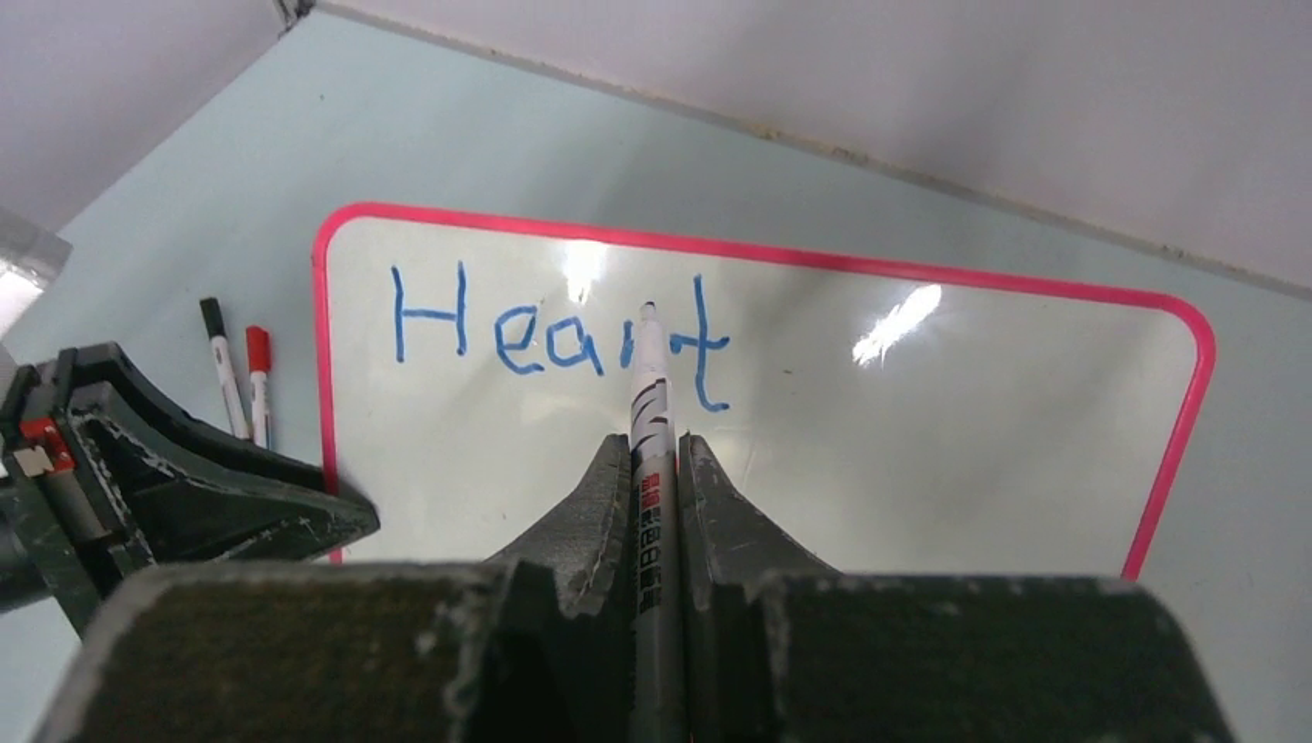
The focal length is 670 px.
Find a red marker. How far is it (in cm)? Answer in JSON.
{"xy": [257, 336], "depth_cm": 48.5}
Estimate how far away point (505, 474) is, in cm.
29.0
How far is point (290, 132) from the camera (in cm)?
61.5
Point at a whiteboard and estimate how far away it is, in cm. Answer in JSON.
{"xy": [944, 410], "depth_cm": 26.2}
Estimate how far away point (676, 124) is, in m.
0.62
